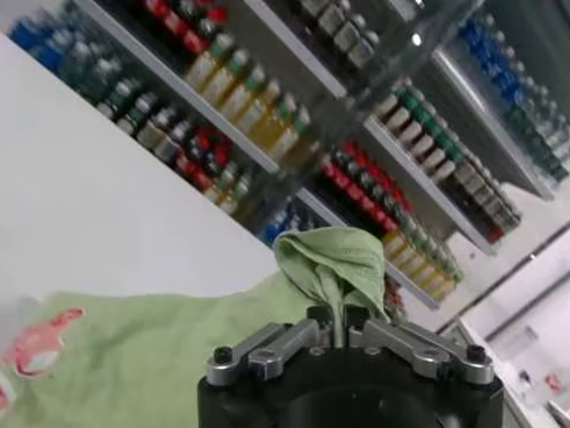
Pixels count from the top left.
**Depth check: which is nearer the camera, point (167, 79) or point (57, 277)? Tell me briefly.**
Should be point (57, 277).

**Would you say point (460, 319) is behind point (553, 250), depth-wise, from the camera's view? Write 1 for yes and 0 for no.**
0

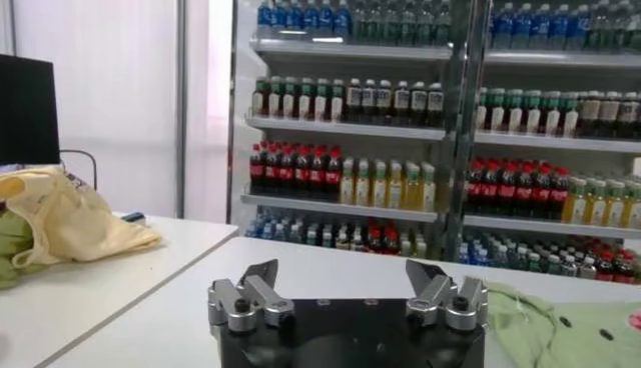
**Depth check: which is nearer the camera, point (609, 257) or point (50, 28)? Tell me briefly.**
Should be point (609, 257).

**Would you say point (186, 154) is behind point (316, 183), depth-wise, from the camera's view? Write 1 for yes and 0 for no.**
1

